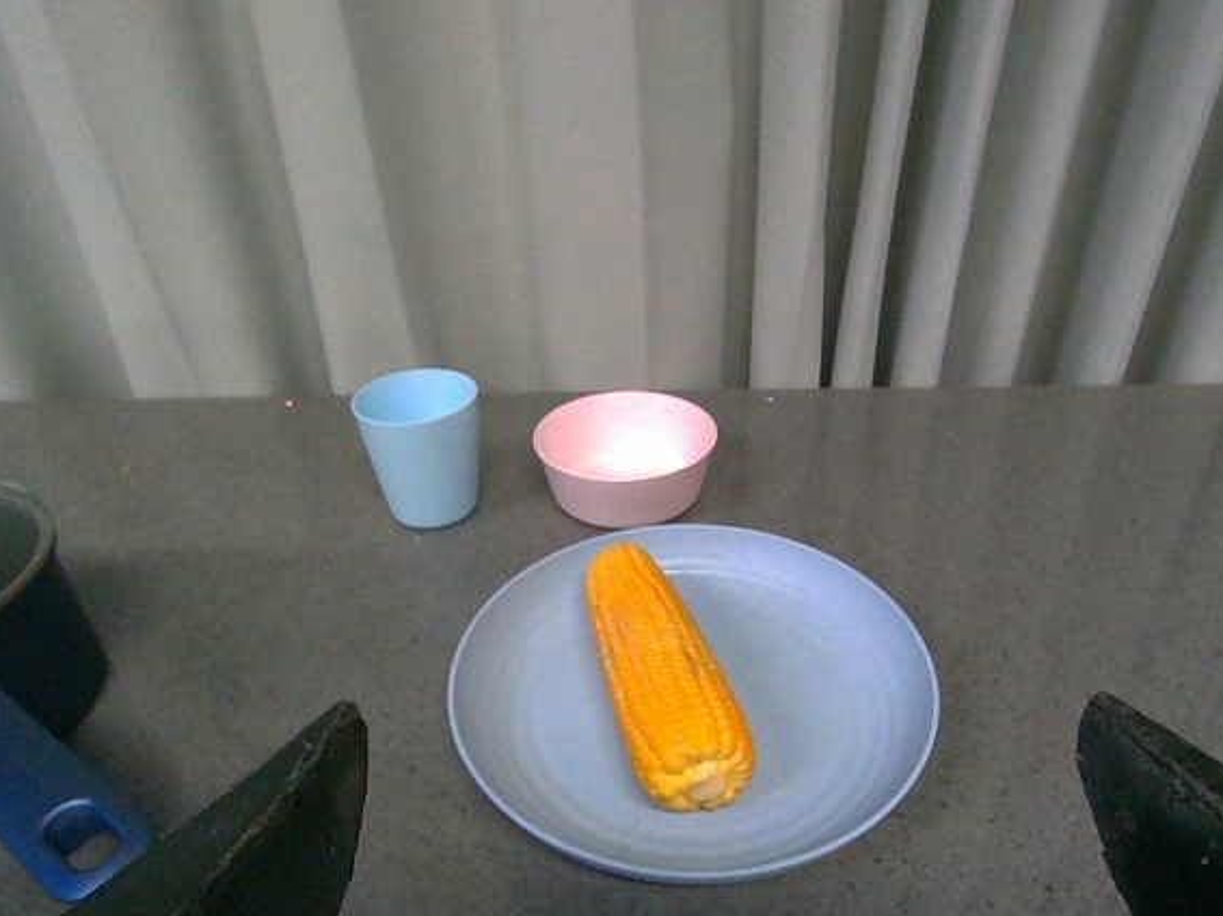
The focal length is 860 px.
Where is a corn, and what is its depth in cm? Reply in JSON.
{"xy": [683, 724], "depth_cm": 35.0}
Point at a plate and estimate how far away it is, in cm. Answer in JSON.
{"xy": [824, 657], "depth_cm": 44.0}
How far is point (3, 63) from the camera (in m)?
0.603
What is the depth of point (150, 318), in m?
0.697
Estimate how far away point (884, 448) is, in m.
0.650
